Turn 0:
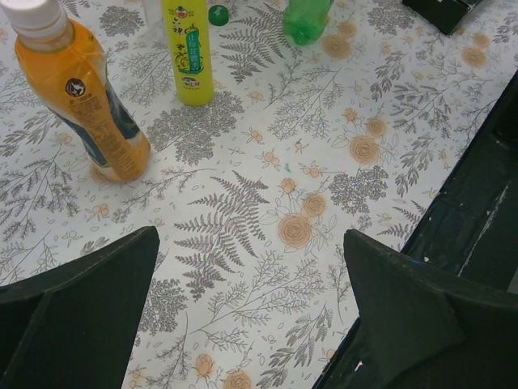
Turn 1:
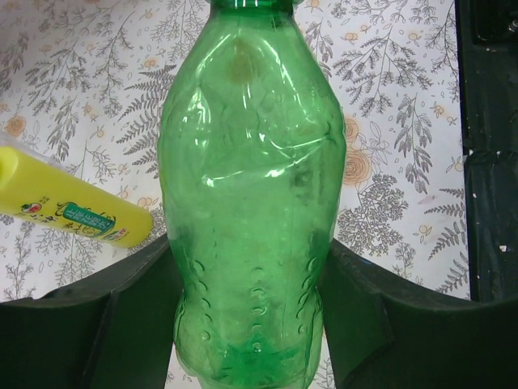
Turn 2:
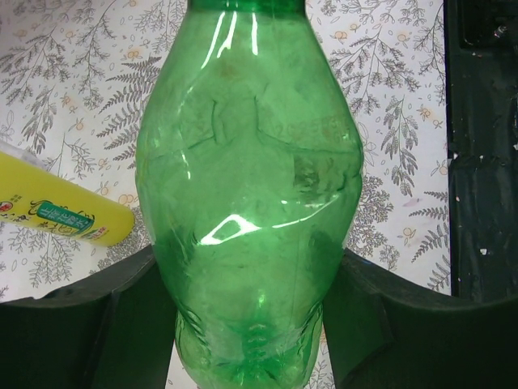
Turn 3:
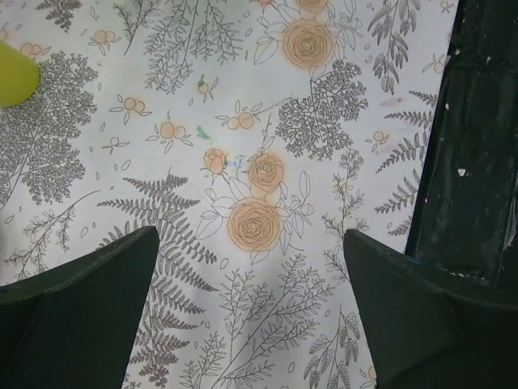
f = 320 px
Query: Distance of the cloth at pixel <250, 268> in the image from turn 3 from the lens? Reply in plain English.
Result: Maybe 236 mm.
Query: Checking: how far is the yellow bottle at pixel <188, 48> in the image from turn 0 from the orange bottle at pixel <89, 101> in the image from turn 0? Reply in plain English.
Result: Close to 133 mm.
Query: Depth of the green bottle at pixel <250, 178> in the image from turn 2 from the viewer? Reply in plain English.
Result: It's 86 mm away.
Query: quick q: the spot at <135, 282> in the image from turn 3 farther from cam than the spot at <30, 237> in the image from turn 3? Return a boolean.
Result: false
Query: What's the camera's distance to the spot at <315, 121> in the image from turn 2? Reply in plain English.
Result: Depth: 87 mm.
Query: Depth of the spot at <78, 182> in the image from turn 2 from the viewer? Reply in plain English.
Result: 343 mm from the camera.
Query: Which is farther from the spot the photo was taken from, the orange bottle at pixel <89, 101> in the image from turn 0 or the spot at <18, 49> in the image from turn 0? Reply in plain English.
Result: My answer is the orange bottle at pixel <89, 101> in the image from turn 0.
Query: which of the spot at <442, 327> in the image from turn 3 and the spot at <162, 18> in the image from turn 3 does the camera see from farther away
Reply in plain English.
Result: The farther one is the spot at <162, 18> in the image from turn 3.
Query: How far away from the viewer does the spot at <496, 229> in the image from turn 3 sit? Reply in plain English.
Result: Estimated at 236 mm.
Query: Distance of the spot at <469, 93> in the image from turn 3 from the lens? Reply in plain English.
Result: 246 mm.
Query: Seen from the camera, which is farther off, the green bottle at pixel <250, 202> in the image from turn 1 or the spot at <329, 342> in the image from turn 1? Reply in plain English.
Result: It would be the spot at <329, 342> in the image from turn 1.
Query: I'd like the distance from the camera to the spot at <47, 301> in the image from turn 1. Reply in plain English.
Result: It's roughly 64 mm from the lens.
